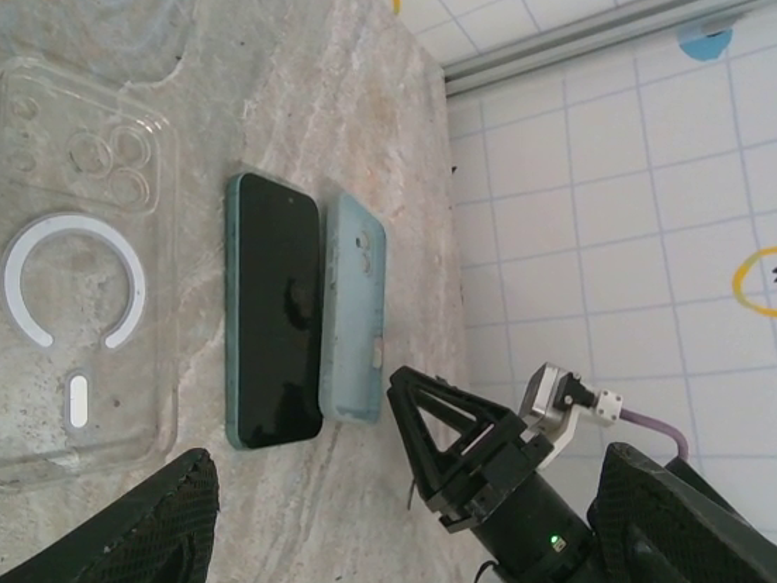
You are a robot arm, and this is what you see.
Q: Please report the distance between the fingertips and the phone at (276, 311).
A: roughly 222 mm
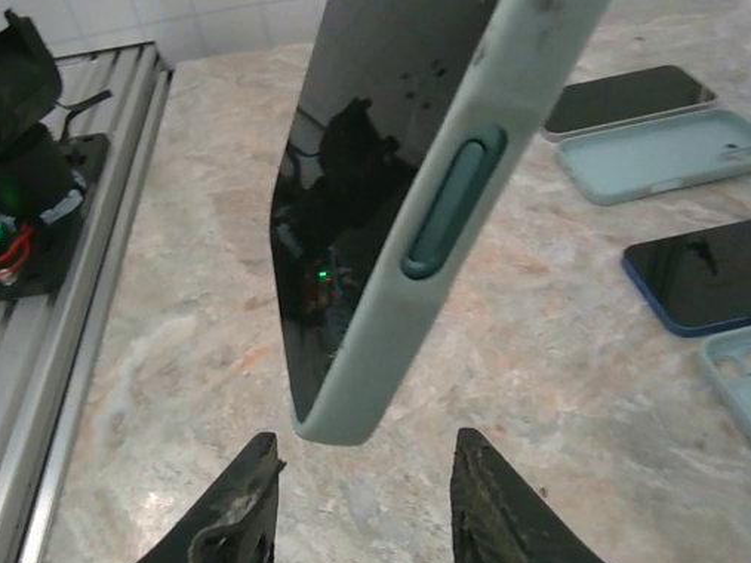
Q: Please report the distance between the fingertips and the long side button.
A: roughly 49 mm
